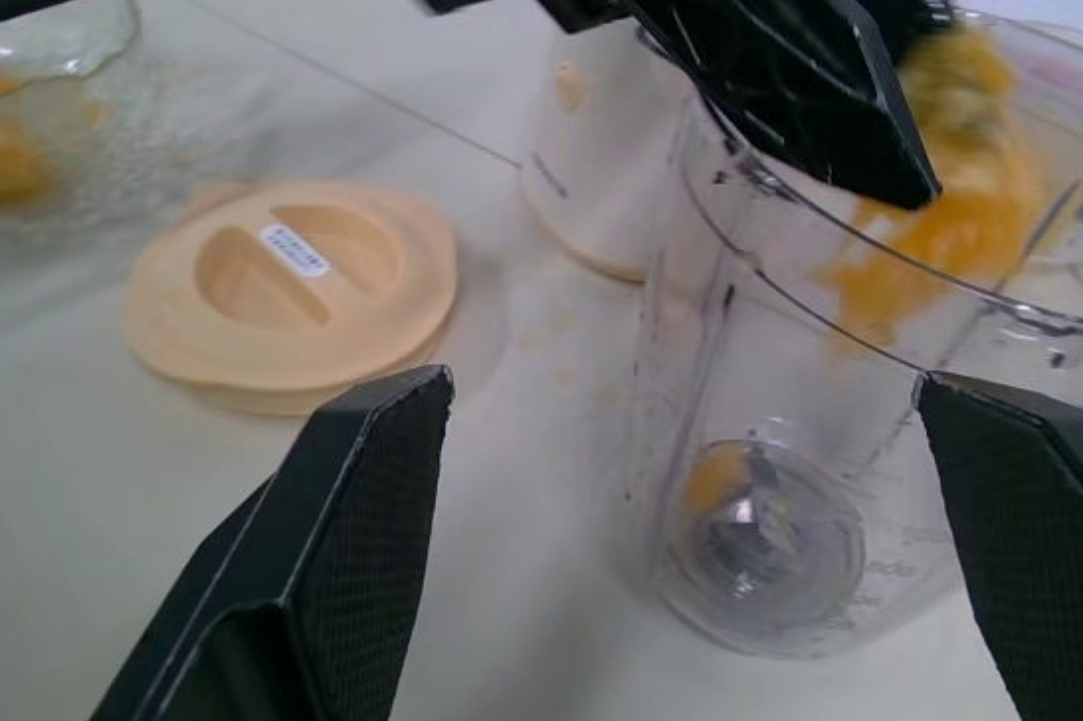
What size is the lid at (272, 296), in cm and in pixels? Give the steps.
True span ≈ 12.7 cm
Opposite edges: (127, 296), (452, 296)
Span in pixels = 452 - 127 = 325 px
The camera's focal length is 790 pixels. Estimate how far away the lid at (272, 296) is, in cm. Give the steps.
Depth = focal length · true span / span in pixels = 790 · 12.7 / 325 = 30.9 cm
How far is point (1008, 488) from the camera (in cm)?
7.9
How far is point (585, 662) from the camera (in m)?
0.253
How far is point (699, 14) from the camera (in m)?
0.119
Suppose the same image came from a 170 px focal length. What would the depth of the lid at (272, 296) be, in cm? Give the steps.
Depth = focal length · true span / span in pixels = 170 · 12.7 / 325 = 6.6 cm
